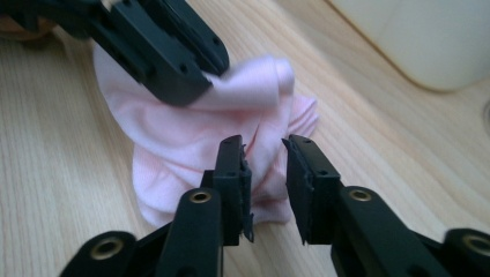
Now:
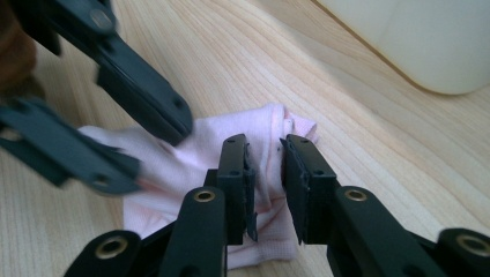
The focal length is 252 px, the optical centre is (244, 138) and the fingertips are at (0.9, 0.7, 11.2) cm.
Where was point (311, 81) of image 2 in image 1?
[313, 69]
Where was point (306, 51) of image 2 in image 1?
[309, 40]
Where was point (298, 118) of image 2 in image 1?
[298, 96]
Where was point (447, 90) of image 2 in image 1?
[437, 85]
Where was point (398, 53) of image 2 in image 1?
[395, 49]
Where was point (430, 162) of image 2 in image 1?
[418, 149]
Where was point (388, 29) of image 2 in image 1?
[388, 25]
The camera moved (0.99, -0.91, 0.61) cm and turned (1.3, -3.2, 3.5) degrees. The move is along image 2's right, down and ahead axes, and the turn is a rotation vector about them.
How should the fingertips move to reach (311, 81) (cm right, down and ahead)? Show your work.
Same point in image 1: (313, 69)
Lens distortion: small
Corrected for the turn = (313, 69) rotated by (-1.3, 3.2, -3.5) degrees = (324, 69)
Disparity in x = 324 - 311 = 13 px
Pixels from centre = 324 - 244 = 80 px
Depth = (focal length × move right - pixels from centre × move ahead) / disparity = (252 × 0.99 - 80 × 0.61) / 13 = (249.48 - 48.8) / 13 = 200.68 / 13 = 15.4 cm
Right of the camera = (x - centre x) × depth / focal length = (311 - 244) × 15.4 / 252 = 4.1 cm
Down from the camera = (y - centre y) × depth / focal length = (81 - 138) × 15.4 / 252 = -3.5 cm
From the fingertips = (right, down, depth) - fingertips = (4.1, -3.5, 15.4) - (0.9, 0.7, 11.2) = (3.2, -4.2, 4.2) cm
Would the fingertips close on that exact spot? no
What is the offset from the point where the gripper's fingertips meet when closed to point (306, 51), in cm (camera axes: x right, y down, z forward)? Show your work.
Same point in image 1: (309, 40)
Lens distortion: small
Corrected for the turn = (309, 40) rotated by (-1.3, 3.2, -3.5) degrees = (318, 41)
Disparity in x = 318 - 306 = 12 px
Pixels from centre = 318 - 244 = 74 px
Depth = (focal length × move right - pixels from centre × move ahead) / disparity = (252 × 0.99 - 74 × 0.61) / 12 = (249.48 - 45.14) / 12 = 204.34 / 12 = 17.0 cm
Right of the camera = (x - centre x) × depth / focal length = (306 - 244) × 17.0 / 252 = 4.2 cm
Down from the camera = (y - centre y) × depth / focal length = (51 - 138) × 17.0 / 252 = -5.9 cm
From the fingertips = (right, down, depth) - fingertips = (4.2, -5.9, 17.0) - (0.9, 0.7, 11.2) = (3.3, -6.6, 5.8) cm
Would the fingertips close on that exact spot? no
